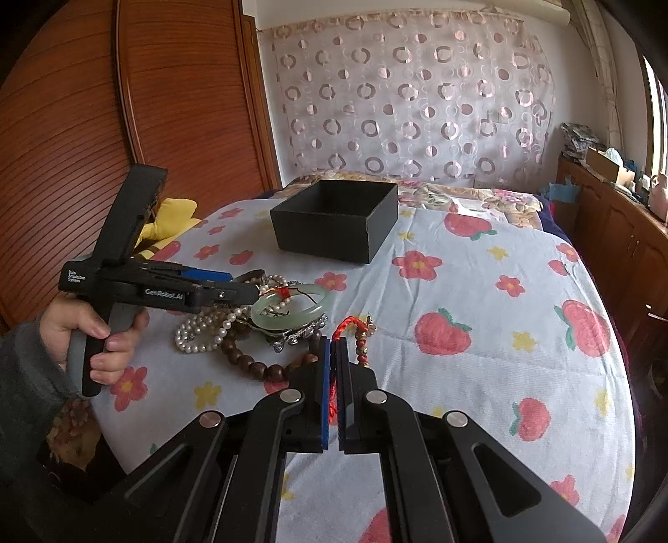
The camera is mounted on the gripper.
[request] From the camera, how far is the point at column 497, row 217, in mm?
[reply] about 915 mm
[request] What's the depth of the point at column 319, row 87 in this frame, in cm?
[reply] about 167.7 cm
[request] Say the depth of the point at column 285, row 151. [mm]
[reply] about 2157 mm
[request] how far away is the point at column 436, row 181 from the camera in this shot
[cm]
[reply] about 186.9 cm
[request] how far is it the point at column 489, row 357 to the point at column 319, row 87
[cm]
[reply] about 225.1 cm
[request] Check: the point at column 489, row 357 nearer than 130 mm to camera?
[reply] no
